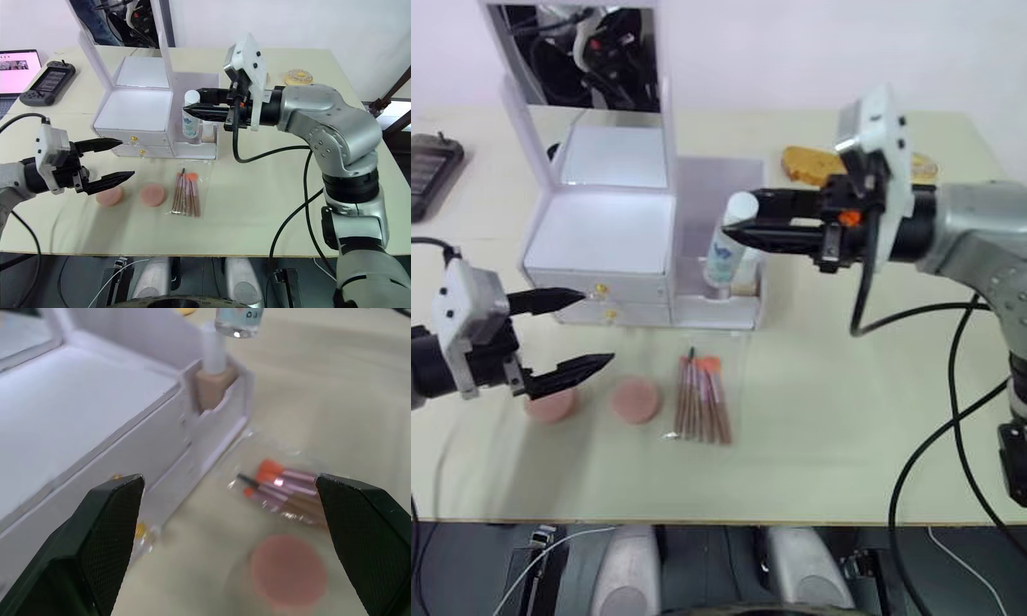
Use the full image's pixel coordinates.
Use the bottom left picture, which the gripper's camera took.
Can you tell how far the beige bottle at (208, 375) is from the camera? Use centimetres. Roughly 24.8 cm
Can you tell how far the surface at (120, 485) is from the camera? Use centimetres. Roughly 8.0 cm
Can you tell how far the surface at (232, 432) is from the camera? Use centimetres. Roughly 27.8 cm
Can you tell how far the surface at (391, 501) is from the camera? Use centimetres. Roughly 6.9 cm
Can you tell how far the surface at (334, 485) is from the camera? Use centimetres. Roughly 8.7 cm
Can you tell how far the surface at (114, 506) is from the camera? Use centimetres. Roughly 7.2 cm
